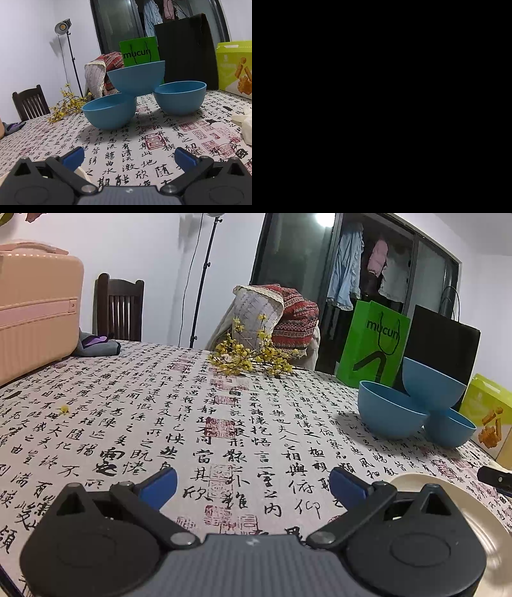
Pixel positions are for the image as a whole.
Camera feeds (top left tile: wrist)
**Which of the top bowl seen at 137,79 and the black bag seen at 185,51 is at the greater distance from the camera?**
the black bag

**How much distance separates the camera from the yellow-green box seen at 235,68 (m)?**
roughly 0.357 m

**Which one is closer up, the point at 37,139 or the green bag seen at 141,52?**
the point at 37,139

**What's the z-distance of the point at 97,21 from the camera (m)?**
roughly 1.860 m

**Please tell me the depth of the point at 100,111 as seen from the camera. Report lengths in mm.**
roughly 292 mm

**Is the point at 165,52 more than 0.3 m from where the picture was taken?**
yes

